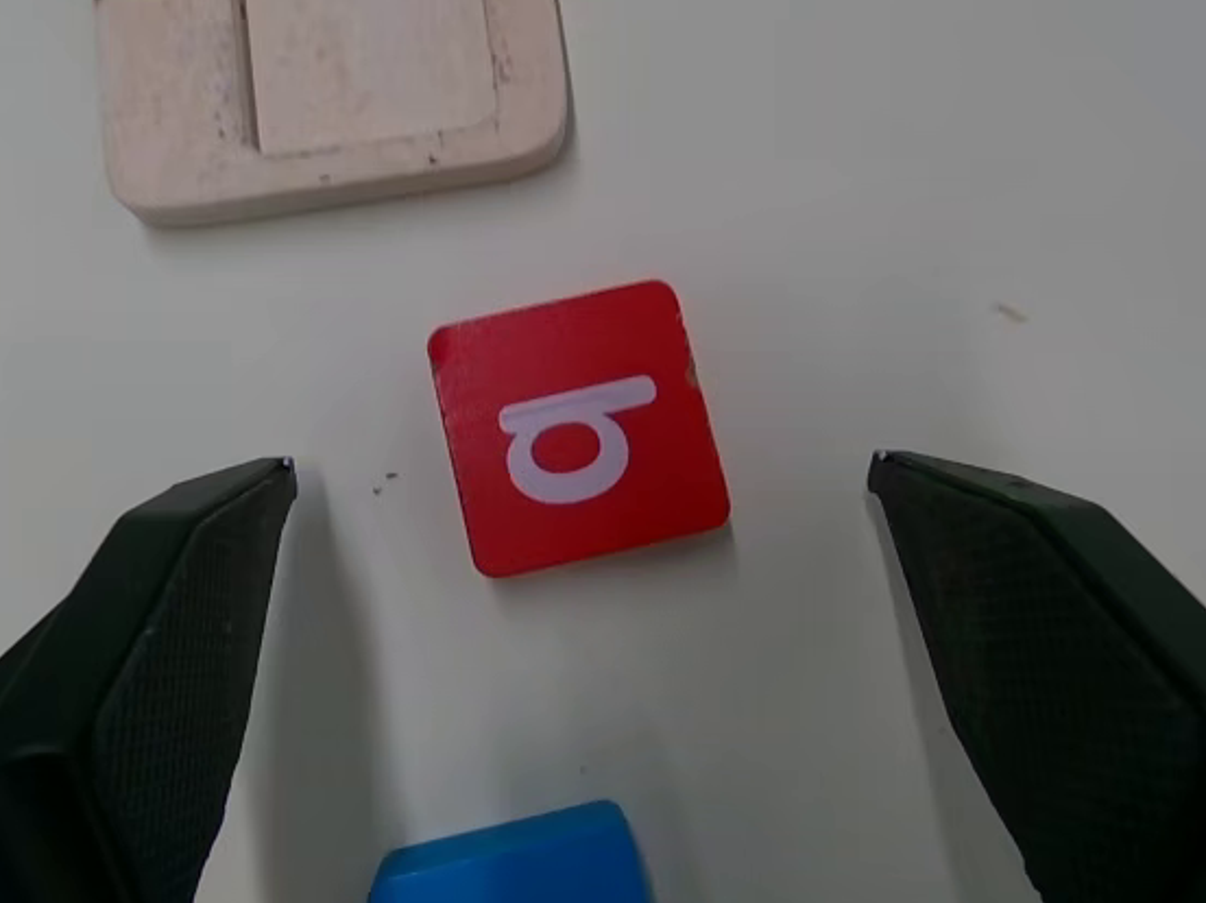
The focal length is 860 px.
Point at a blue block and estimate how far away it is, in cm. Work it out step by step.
Position in the image: (515, 867)
Edges: (382, 863), (644, 863)
Size in the image = 644 − 382 = 262 px
Physical size ≈ 3.4 cm
Depth = focal length × physical size / size in the image = 860 × 3.4 / 262 = 11.2 cm
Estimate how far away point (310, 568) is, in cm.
12.1
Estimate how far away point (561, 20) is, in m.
0.13
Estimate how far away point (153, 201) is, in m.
0.12
